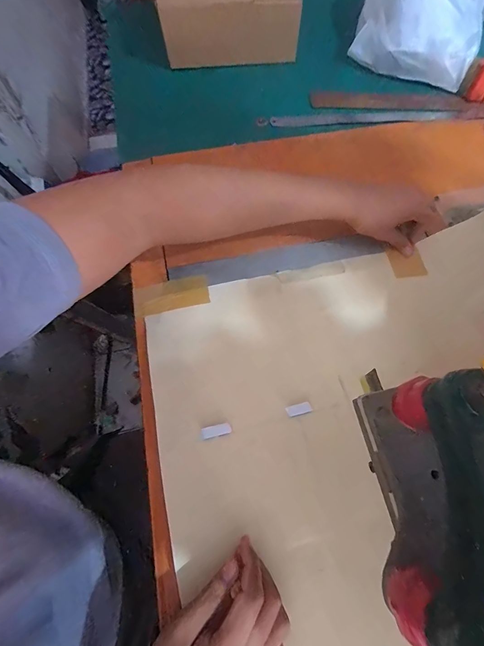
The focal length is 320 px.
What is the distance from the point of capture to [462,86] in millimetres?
572

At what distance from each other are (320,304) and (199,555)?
0.317 metres

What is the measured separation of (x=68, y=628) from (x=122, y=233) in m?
0.390

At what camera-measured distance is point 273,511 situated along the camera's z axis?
1.161ft

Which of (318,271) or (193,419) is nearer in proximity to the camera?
(193,419)

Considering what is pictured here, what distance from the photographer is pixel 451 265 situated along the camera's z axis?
0.413 metres

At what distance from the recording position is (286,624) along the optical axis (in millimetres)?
290

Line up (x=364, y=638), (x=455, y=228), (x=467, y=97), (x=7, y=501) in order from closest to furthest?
(x=7, y=501)
(x=364, y=638)
(x=455, y=228)
(x=467, y=97)

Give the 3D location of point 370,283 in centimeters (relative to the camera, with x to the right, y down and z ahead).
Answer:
(18.6, -5.7, 43.7)

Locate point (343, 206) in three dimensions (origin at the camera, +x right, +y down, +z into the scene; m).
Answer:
(0.130, -0.148, 0.383)

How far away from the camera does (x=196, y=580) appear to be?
1.085 feet

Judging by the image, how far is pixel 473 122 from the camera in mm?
550

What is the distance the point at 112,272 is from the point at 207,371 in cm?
15.7

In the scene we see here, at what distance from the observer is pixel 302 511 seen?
13.69 inches

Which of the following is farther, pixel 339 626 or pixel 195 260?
pixel 195 260

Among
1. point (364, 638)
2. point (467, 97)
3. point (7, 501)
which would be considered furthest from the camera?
point (467, 97)

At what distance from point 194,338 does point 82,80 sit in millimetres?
1996

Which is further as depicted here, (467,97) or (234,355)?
(467,97)

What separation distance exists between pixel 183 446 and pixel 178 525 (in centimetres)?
7.8

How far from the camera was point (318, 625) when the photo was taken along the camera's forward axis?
1.037ft

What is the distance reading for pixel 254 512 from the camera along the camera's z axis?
35.6 centimetres

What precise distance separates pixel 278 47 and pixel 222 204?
0.581 m

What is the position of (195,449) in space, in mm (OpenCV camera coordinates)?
(-52, 146, 380)
